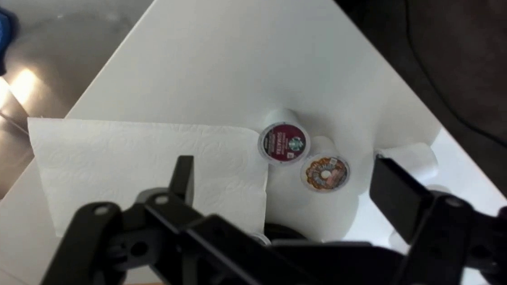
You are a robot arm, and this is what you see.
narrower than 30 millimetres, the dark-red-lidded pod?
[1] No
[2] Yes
1

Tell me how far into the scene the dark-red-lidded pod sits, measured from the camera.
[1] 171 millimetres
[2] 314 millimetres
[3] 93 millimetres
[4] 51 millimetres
2

